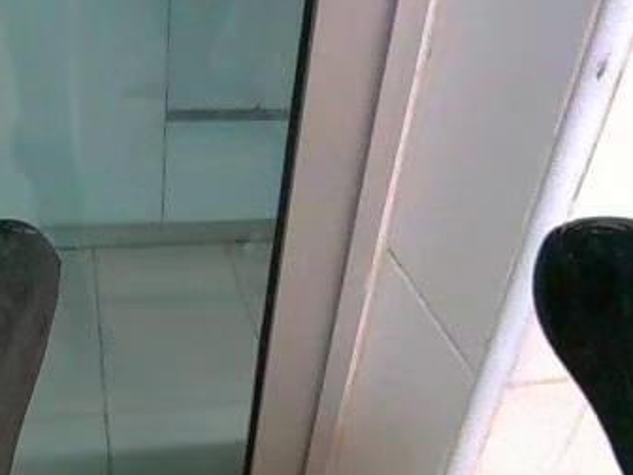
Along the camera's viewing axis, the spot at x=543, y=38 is 333 millimeters out.
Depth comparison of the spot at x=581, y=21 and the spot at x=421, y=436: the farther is the spot at x=421, y=436.
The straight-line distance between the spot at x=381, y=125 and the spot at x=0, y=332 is 403 millimeters.
